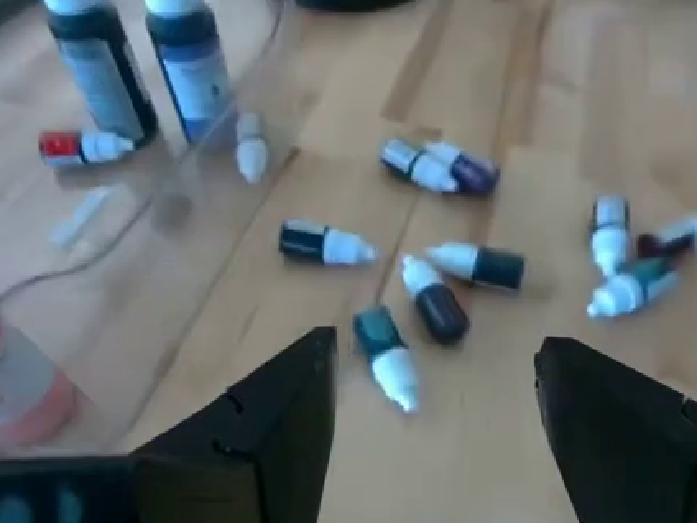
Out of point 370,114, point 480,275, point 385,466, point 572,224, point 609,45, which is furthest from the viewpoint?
point 609,45

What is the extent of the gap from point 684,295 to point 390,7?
0.325 meters

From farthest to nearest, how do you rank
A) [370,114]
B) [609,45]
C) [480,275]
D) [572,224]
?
1. [609,45]
2. [370,114]
3. [572,224]
4. [480,275]

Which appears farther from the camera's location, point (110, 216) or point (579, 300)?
point (110, 216)

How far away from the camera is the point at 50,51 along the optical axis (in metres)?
0.412

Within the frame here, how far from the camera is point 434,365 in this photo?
238 millimetres

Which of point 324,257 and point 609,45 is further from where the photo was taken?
point 609,45

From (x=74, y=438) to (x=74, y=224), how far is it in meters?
0.124

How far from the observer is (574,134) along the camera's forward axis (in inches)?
13.13

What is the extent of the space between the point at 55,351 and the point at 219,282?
78mm

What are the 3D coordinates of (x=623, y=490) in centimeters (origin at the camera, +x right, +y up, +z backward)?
(3.9, -3.2, -7.1)

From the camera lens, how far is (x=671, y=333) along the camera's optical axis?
24.1 centimetres

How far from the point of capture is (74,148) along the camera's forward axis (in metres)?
0.317

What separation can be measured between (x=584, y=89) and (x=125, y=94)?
29.8 cm

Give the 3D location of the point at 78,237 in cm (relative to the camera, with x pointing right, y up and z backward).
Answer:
(-14.3, 1.3, -29.5)

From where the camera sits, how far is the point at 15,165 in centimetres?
33.4

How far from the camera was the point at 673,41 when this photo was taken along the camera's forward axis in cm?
39.8

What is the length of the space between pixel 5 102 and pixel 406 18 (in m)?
0.296

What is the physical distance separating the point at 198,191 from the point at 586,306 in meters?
0.220

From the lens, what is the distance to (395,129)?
1.123 feet

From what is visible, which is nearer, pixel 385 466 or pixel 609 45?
pixel 385 466

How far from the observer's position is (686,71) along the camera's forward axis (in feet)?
1.220

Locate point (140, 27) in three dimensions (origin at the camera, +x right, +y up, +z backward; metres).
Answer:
(-0.162, 0.184, -0.430)
